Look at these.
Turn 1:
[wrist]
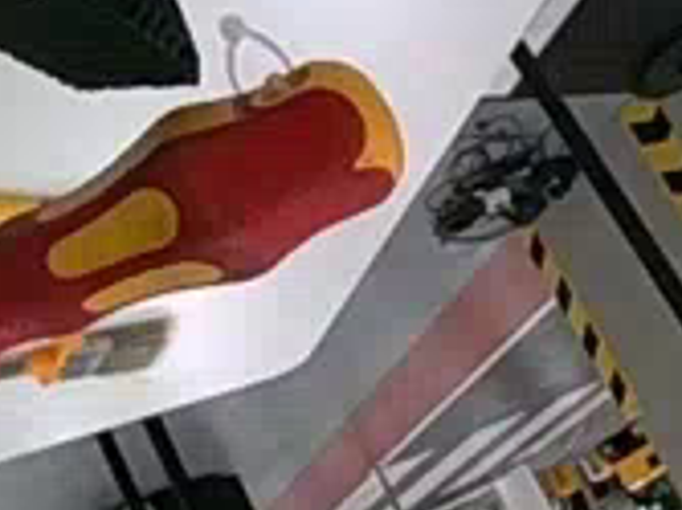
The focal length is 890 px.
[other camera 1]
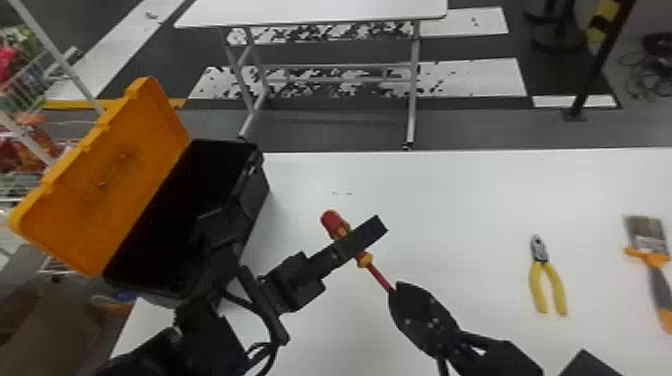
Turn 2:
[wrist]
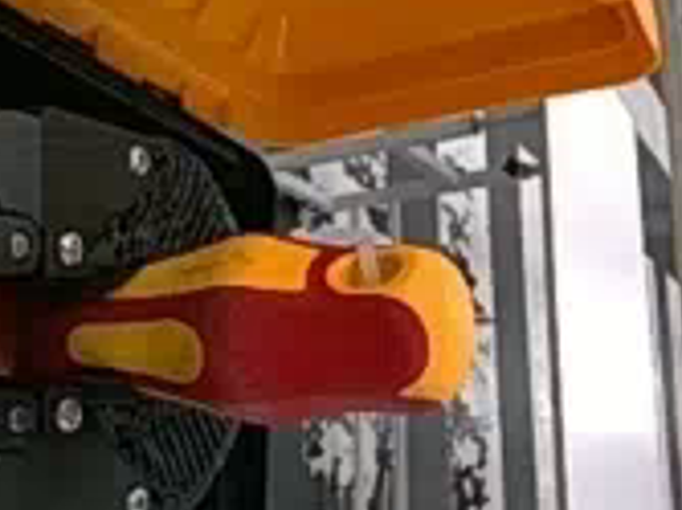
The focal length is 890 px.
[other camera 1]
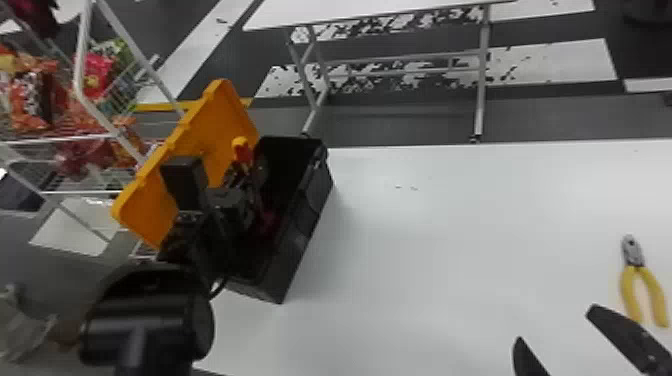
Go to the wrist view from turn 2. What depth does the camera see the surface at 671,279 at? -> 6.03 m.
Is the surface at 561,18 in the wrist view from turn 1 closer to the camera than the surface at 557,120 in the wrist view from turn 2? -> No.
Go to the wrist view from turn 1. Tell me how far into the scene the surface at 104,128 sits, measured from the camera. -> 0.53 m.
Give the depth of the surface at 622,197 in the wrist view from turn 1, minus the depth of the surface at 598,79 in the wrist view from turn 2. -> 1.49 m.
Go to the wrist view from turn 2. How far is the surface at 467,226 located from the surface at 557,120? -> 1.57 m.
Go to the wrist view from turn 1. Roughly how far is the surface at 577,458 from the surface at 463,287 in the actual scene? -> 7.35 m.
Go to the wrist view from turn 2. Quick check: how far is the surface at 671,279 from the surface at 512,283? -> 3.33 m.
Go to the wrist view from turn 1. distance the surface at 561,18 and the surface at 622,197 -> 0.54 m.
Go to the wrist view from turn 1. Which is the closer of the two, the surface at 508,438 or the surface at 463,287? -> The surface at 463,287.
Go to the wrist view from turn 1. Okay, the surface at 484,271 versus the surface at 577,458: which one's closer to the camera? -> The surface at 484,271.
